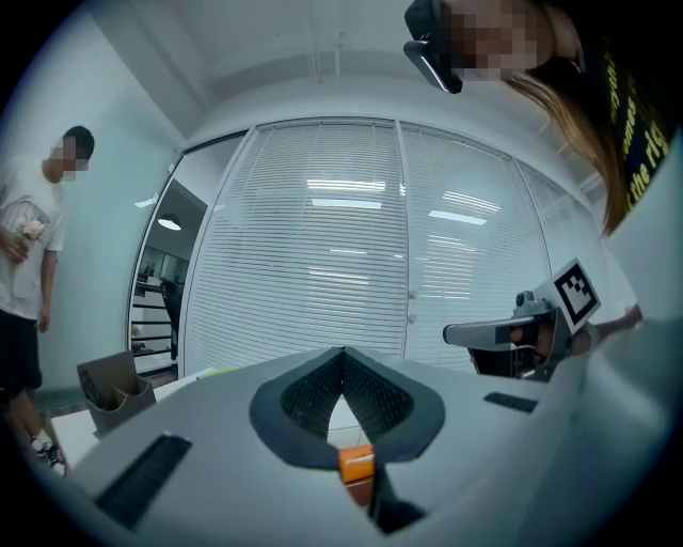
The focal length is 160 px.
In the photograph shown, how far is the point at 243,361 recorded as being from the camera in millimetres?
598

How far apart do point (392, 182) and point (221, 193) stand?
1.007m

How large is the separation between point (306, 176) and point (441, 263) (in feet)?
2.697

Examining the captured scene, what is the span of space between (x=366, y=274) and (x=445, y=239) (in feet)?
1.392

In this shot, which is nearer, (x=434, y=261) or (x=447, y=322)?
(x=447, y=322)

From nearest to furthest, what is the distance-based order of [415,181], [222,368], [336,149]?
[222,368]
[415,181]
[336,149]

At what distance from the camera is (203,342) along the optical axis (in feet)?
2.027

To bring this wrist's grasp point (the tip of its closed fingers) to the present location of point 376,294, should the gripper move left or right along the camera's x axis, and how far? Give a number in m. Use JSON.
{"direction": "right", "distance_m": 0.132}

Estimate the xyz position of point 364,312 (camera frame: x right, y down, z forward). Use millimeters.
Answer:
(90, 165, 633)

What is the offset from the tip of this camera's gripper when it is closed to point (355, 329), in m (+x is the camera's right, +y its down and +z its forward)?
(0.047, 0.178, 0.509)

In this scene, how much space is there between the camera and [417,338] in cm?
59.4

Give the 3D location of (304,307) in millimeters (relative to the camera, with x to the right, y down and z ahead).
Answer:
(-155, 148, 648)

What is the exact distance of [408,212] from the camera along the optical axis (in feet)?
2.348

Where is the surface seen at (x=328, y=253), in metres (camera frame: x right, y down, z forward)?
(-0.061, -0.078, 0.699)

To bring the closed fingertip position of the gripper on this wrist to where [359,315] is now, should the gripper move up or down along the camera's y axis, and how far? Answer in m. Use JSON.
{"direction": "down", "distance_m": 0.124}

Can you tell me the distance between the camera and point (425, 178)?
0.775 m

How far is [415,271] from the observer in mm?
655

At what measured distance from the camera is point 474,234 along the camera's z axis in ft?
2.261

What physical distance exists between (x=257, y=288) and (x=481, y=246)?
3.668ft

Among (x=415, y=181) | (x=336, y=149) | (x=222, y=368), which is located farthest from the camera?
(x=336, y=149)

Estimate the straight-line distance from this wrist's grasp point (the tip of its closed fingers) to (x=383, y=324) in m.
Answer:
0.556

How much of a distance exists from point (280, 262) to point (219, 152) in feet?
5.107

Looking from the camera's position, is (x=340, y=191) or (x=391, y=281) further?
(x=340, y=191)

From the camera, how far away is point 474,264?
654 mm

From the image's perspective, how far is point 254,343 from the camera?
24.29 inches

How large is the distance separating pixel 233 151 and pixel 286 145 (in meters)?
0.851
